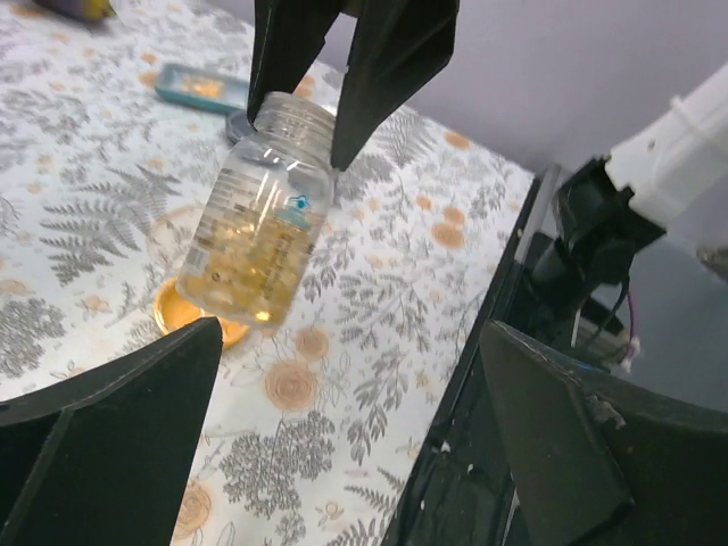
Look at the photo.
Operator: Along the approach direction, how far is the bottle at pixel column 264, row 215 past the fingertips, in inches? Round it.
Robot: 2
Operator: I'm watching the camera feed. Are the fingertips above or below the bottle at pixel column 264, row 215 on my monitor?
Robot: below
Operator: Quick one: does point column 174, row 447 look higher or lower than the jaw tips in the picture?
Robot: lower
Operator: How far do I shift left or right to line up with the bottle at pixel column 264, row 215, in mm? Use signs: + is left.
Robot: 34
